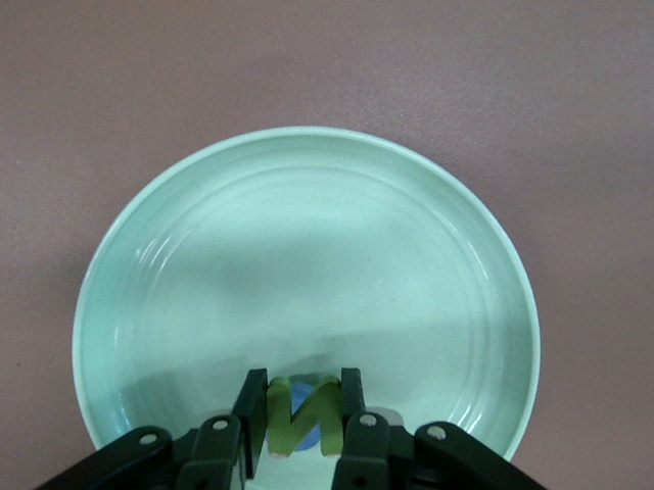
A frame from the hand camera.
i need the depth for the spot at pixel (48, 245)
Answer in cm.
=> 18.4
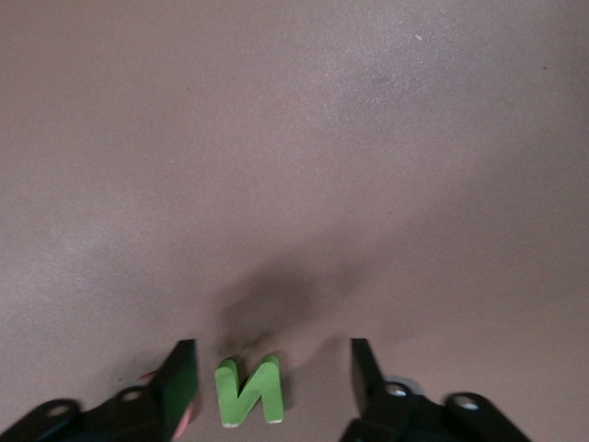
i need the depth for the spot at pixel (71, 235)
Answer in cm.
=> 16.4
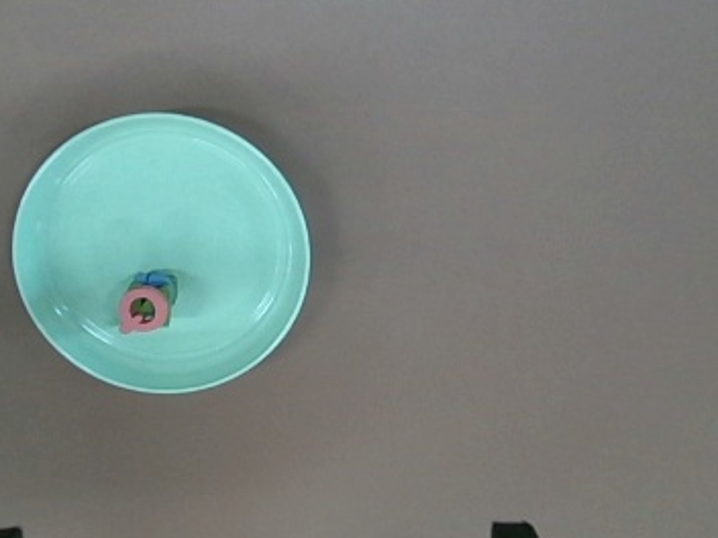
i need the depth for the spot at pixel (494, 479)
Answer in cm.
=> 63.1
